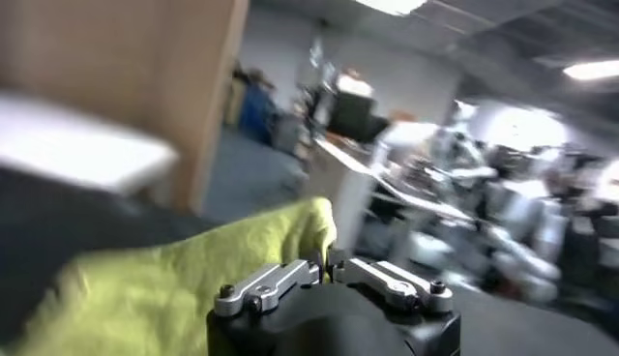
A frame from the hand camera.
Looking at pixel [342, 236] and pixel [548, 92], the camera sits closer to pixel [342, 236].
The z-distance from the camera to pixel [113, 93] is 1.30 m.
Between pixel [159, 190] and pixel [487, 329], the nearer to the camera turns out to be pixel [487, 329].
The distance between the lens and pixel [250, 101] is 7.33 m.
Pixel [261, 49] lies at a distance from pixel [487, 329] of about 7.34 m.
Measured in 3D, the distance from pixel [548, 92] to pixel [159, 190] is 6.96 m.
